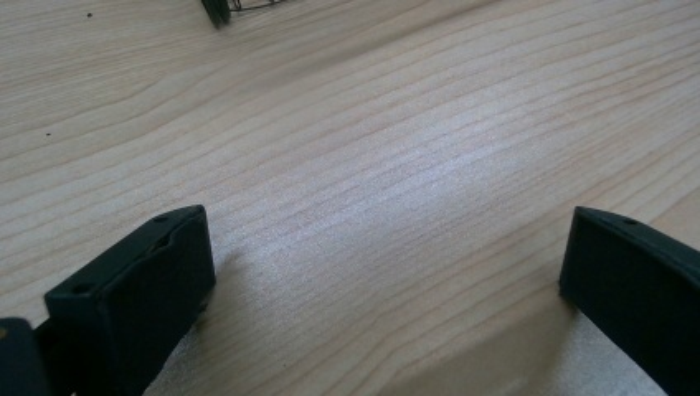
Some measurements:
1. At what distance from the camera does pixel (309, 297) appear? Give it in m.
0.095 m.
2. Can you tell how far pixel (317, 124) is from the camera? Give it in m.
0.119 m.
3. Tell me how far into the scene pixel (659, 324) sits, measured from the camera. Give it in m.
0.063 m.
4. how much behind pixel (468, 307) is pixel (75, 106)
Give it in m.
0.029 m.
